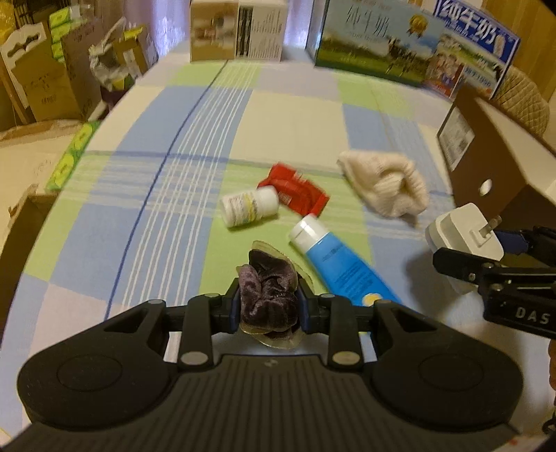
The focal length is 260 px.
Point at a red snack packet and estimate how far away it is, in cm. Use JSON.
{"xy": [295, 191], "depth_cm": 23.9}
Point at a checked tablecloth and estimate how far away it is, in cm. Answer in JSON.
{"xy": [195, 195], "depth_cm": 25.0}
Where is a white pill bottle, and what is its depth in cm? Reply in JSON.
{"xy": [248, 207], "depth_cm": 21.9}
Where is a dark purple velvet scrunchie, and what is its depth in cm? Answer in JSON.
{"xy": [268, 296], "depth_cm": 13.5}
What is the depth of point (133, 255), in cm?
20.4
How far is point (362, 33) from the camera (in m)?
0.396
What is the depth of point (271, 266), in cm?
14.6
